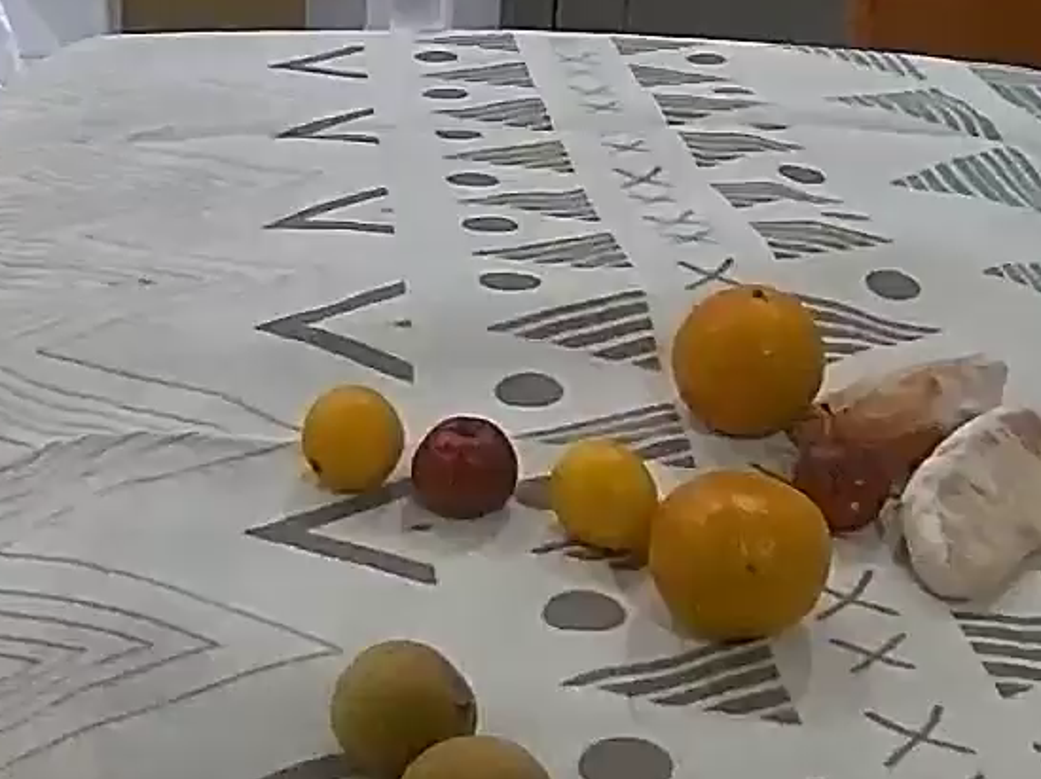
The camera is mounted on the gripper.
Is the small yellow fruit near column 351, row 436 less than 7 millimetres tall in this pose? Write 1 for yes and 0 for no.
0
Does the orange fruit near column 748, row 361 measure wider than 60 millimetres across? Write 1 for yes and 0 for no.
0
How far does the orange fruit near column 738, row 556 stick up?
30 millimetres
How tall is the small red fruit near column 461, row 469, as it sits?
15 millimetres
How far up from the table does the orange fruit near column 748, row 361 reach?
32 millimetres
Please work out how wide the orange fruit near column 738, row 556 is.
38 millimetres
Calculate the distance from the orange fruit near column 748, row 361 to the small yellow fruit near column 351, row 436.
103 millimetres
